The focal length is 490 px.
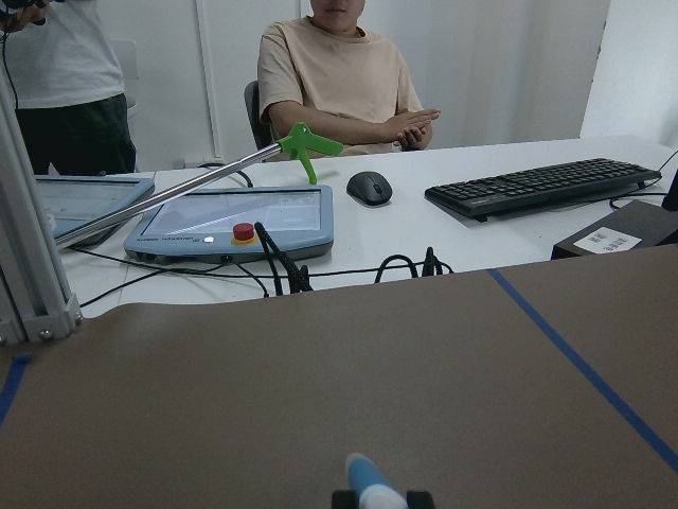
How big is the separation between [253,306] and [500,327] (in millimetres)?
208

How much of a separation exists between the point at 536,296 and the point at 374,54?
1.263 meters

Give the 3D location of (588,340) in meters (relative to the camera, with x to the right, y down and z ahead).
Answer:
(0.195, 0.069, 0.383)

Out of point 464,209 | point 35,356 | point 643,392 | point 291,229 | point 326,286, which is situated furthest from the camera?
point 464,209

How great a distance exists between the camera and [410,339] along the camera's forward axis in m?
0.385

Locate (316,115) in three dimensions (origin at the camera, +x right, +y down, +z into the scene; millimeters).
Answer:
(-66, -396, 1408)

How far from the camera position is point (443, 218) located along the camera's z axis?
2.700 ft

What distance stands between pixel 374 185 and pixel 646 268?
0.490 m

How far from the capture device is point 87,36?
3.951 feet

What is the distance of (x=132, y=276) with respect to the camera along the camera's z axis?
0.670 metres

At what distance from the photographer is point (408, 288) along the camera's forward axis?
45.0 centimetres

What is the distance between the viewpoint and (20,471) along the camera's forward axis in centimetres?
28.0

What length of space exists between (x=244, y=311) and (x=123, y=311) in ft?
0.323

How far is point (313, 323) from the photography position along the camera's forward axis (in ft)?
1.323

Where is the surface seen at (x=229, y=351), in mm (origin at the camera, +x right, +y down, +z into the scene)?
(-84, 75, 373)

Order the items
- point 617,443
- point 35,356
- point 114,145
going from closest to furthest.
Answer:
point 617,443, point 35,356, point 114,145

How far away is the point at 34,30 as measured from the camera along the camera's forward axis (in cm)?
113.8

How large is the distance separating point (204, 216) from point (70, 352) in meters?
0.426

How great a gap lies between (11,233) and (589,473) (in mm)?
395

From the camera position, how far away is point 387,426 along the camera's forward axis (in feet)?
1.013

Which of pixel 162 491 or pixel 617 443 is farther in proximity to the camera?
pixel 617 443

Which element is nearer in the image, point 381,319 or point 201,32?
point 381,319

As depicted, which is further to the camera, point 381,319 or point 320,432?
point 381,319
